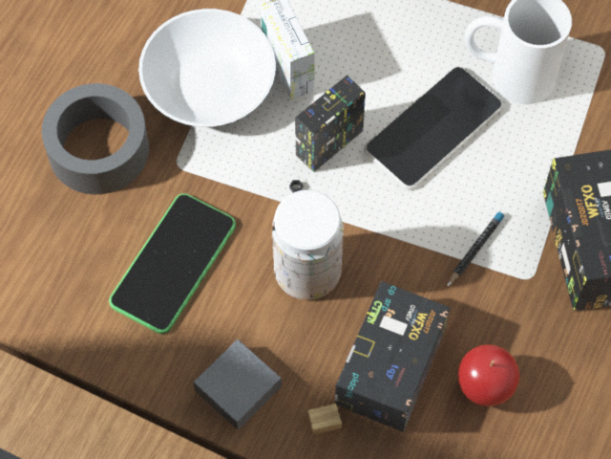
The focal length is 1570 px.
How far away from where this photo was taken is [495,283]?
160.7 centimetres

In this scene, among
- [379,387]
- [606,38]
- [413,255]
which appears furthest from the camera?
[606,38]

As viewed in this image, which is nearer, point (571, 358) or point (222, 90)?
point (571, 358)

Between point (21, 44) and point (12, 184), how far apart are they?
17.3 centimetres

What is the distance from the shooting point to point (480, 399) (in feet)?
4.975

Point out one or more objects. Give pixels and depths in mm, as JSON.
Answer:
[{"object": "box", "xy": [288, 47], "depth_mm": 1635}, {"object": "bowl", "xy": [207, 67], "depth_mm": 1712}]

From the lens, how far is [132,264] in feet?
5.275

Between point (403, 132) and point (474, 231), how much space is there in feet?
0.439

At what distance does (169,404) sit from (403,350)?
23.9 centimetres

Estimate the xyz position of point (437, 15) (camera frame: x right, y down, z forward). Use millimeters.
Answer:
(147, -237, 1745)

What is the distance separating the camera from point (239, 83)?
5.587ft

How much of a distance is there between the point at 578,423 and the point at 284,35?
1.631 feet

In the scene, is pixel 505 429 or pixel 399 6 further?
pixel 399 6

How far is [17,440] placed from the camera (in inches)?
93.97

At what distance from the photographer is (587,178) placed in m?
1.570

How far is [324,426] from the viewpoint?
5.006 ft

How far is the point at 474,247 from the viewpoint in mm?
1614

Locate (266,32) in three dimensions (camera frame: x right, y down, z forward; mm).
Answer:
(-42, -211, 1685)
